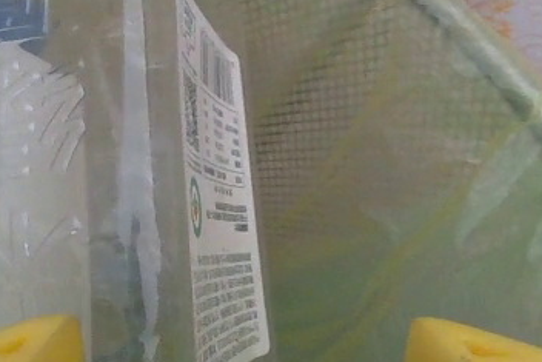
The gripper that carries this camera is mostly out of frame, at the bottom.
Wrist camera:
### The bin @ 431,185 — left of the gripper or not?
No

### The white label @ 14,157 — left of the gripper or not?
Yes

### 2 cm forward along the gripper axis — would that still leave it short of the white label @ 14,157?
Yes

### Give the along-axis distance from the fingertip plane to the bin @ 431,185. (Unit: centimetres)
6.3 cm more.

